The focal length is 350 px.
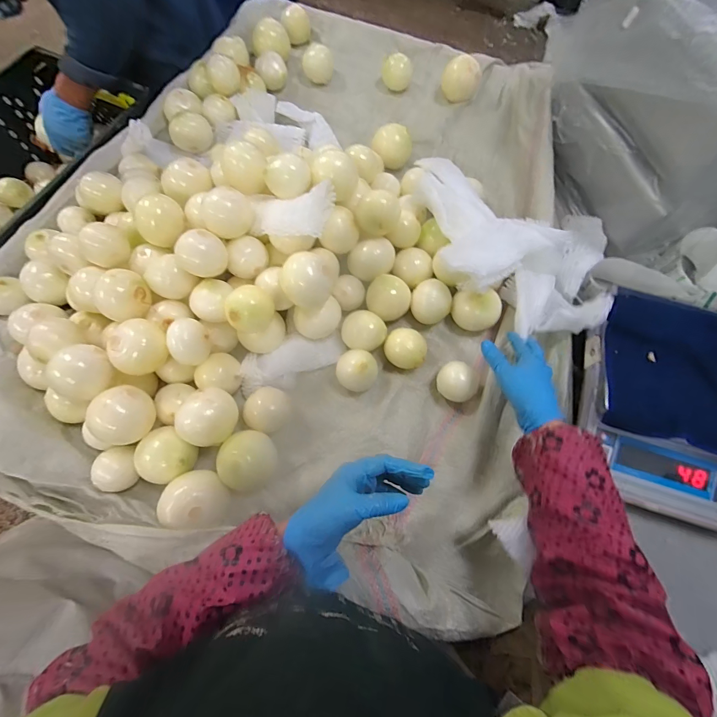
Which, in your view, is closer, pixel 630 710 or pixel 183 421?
pixel 630 710

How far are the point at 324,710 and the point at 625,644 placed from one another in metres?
0.26

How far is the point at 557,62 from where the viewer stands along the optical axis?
2.222ft

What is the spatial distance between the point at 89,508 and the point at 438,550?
47.9 cm

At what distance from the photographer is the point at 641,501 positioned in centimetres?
51.1

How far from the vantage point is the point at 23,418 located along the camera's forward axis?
1.678 feet

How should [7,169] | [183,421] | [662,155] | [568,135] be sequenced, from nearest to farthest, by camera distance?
[183,421] < [662,155] < [568,135] < [7,169]

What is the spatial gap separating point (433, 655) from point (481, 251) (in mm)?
501

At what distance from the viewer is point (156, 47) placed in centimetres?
74.8

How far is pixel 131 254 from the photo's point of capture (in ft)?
1.86

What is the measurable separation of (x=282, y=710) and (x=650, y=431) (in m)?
0.52

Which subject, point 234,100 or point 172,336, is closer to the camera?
point 172,336

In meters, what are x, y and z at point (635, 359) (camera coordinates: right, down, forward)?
(0.388, 0.001, 0.496)

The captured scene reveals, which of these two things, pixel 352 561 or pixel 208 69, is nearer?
pixel 352 561

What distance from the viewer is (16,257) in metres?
0.64

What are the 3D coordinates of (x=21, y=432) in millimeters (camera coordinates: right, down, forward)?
(-472, 104, 496)

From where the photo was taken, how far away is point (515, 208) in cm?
71.1

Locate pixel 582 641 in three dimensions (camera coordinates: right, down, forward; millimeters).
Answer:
(194, 246, 307)

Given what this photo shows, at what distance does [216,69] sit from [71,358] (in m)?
0.65

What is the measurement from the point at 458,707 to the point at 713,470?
0.48 meters

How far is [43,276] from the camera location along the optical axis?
1.968ft

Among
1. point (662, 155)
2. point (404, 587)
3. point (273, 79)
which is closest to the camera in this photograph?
point (404, 587)

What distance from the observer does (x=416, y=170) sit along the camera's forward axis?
0.69 meters
